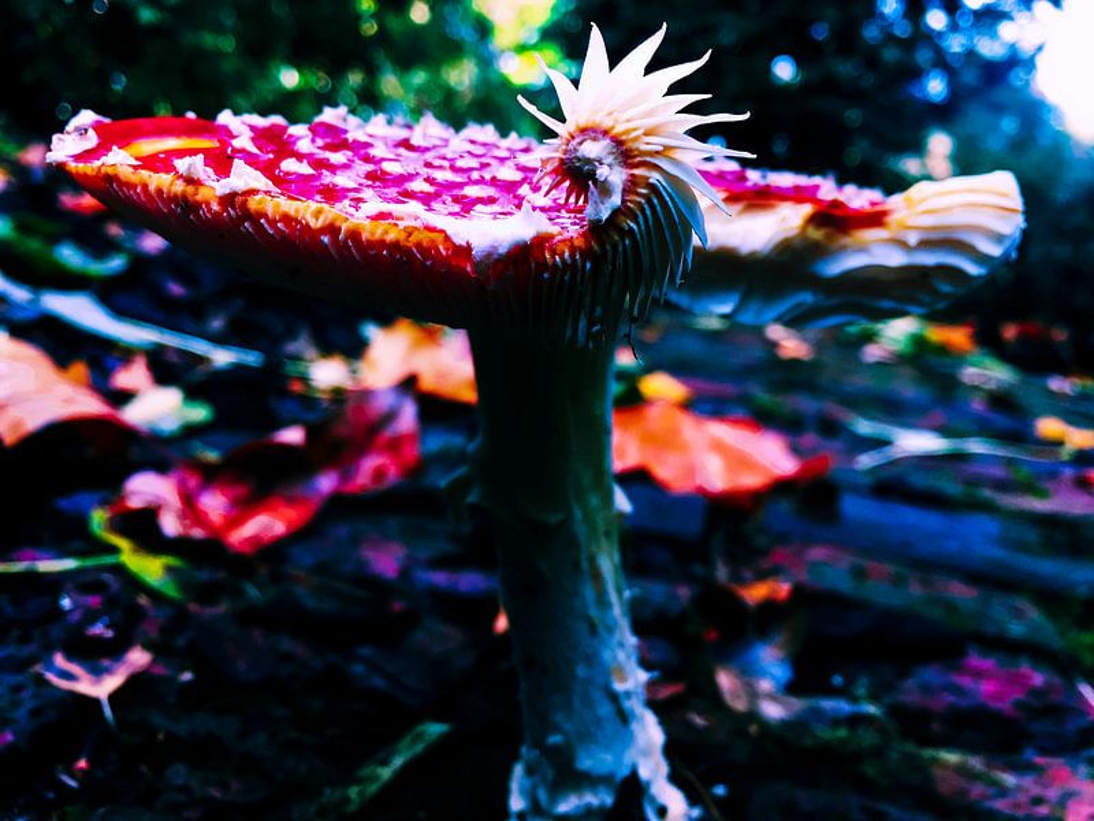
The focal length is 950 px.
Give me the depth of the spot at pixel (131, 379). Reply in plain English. Around 30.1cm.
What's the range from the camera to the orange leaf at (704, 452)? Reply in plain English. Somewhere near 26.7cm.
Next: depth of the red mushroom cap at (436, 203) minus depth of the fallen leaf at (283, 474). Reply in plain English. Just about -11.8cm.
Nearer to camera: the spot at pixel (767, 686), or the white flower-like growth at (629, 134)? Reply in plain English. It's the white flower-like growth at (629, 134).
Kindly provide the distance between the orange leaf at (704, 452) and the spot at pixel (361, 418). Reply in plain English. I get 9.7cm.
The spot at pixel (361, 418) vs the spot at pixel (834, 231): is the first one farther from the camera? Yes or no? yes
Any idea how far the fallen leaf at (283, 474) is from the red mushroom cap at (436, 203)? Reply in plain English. Roughly 13.8cm in a straight line.
